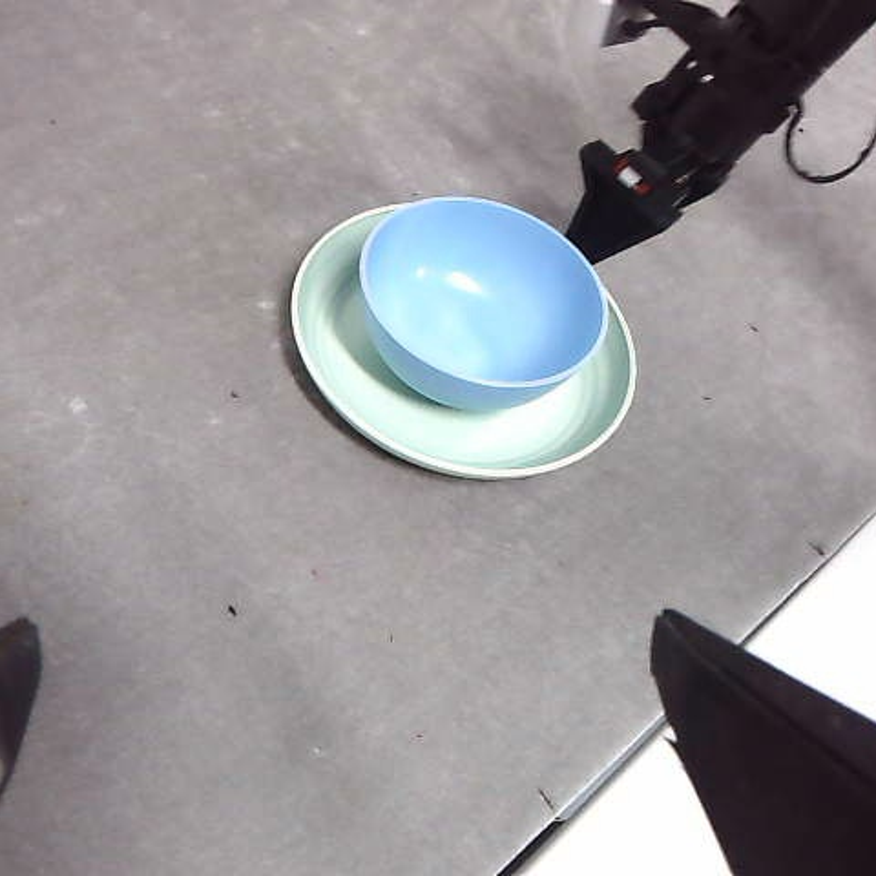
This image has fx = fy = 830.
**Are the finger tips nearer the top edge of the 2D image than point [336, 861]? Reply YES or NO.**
YES.

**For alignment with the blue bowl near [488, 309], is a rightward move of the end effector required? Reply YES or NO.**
YES

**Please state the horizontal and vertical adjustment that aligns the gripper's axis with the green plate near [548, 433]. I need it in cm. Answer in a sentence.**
The in-plane displacement from the gripper axis to the green plate near [548, 433] amounts to 11.1 cm to the right and 8.9 cm down.

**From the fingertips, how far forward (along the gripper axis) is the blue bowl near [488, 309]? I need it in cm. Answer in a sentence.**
The approach depth from the fingertips to the blue bowl near [488, 309] is about 39.2 cm.

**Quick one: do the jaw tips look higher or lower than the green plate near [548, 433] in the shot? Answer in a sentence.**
The jaw tips are lower in the shot.

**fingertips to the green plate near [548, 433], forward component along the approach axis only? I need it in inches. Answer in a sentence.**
The forward offset of the green plate near [548, 433] from the gripper's fingertips along the gripper's pointing direction is 13.1 in.

